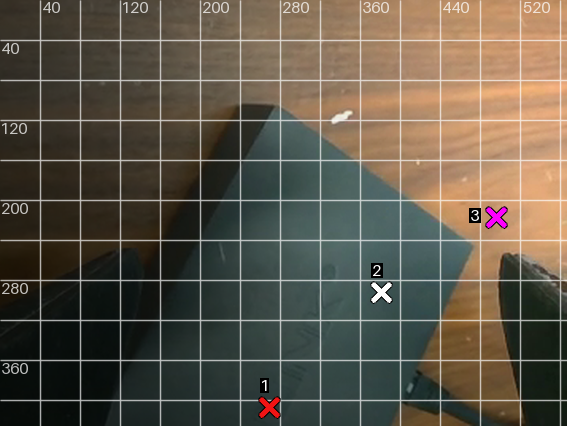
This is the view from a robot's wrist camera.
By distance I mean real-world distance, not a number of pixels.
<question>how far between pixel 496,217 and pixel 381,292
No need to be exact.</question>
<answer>86 mm</answer>
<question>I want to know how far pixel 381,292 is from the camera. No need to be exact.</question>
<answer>211 mm</answer>
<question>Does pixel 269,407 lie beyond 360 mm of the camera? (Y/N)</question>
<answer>N</answer>
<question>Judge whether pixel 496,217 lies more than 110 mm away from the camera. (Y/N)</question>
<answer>Y</answer>
